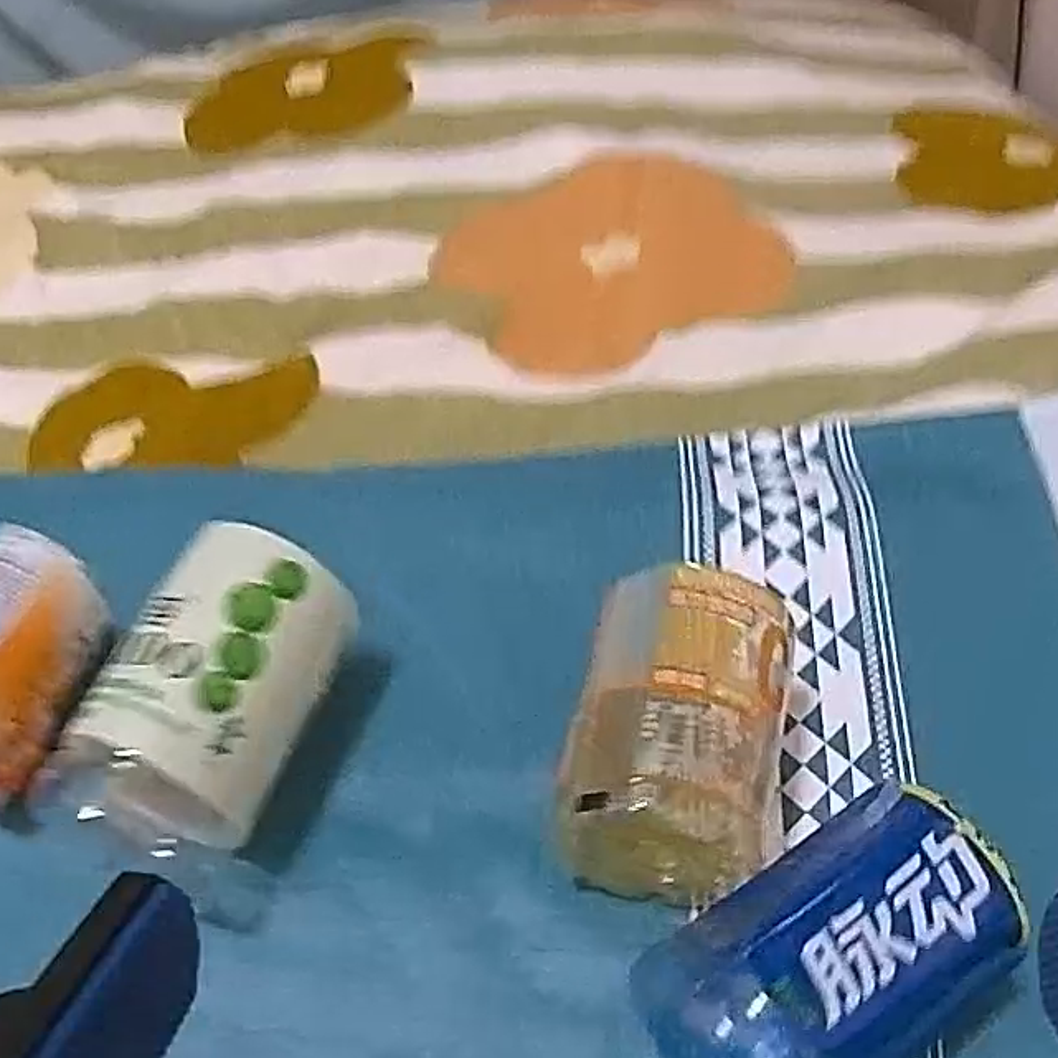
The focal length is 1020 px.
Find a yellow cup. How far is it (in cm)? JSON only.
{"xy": [682, 730], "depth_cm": 25.6}
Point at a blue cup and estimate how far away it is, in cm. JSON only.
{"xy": [839, 969], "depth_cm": 21.2}
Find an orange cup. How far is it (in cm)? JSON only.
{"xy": [5, 672], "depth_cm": 28.5}
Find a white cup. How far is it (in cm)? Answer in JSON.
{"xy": [212, 697], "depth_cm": 26.5}
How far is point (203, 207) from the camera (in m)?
0.842
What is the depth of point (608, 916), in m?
0.283
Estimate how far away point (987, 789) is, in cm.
29.8
